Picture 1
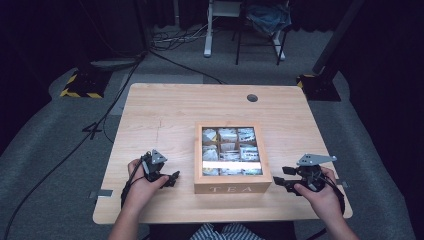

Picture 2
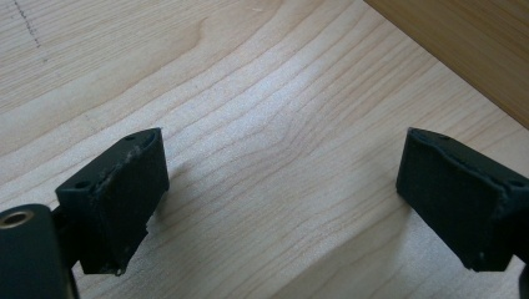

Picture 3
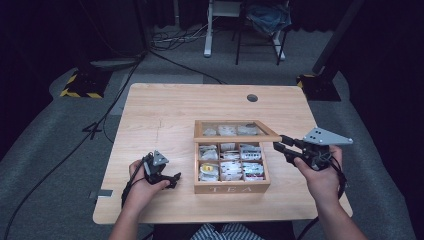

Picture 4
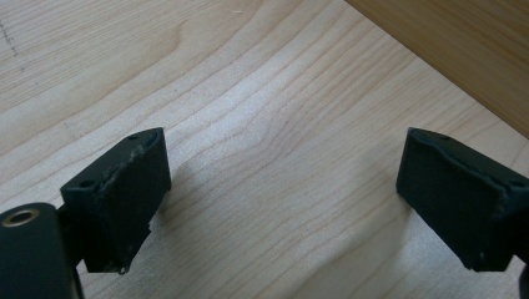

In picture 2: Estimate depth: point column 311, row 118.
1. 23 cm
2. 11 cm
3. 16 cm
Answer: 2.
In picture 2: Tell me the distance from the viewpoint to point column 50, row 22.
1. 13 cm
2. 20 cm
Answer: 1.
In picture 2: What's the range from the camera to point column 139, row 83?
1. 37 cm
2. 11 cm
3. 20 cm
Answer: 2.
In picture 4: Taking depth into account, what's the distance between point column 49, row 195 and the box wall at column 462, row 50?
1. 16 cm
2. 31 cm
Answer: 1.
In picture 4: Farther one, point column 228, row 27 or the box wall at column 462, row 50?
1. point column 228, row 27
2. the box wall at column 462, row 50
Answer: 1.
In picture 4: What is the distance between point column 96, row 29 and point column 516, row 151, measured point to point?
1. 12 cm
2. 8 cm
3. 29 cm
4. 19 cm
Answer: 4.
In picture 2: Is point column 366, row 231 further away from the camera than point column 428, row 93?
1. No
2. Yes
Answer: 1.
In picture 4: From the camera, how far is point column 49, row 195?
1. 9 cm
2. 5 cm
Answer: 1.
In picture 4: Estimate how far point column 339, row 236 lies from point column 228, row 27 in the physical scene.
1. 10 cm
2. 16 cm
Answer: 1.
